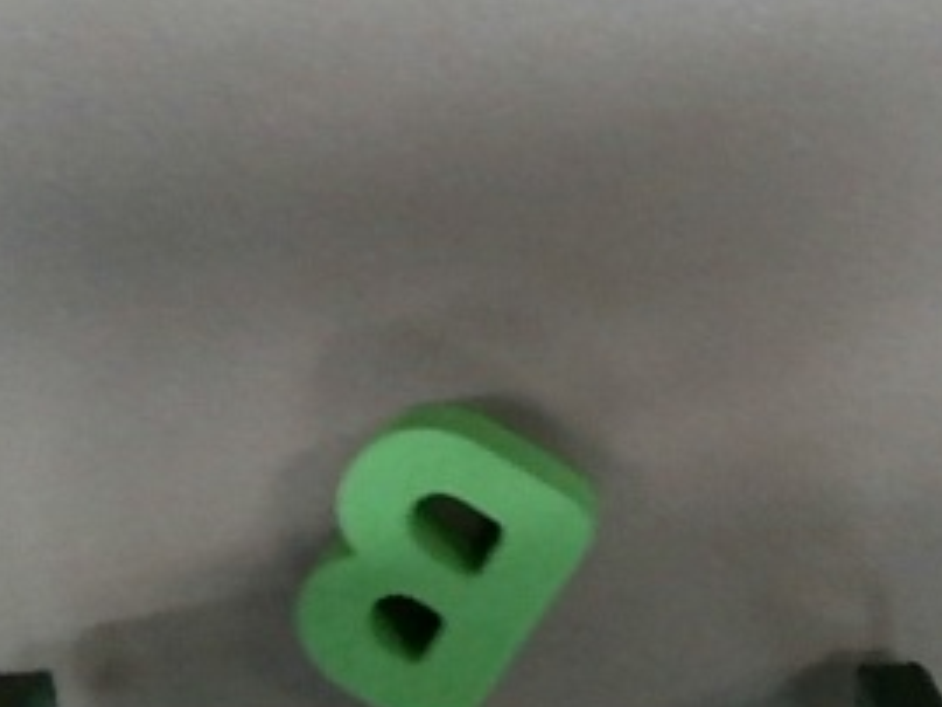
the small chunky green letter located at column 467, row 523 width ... 2.4 centimeters
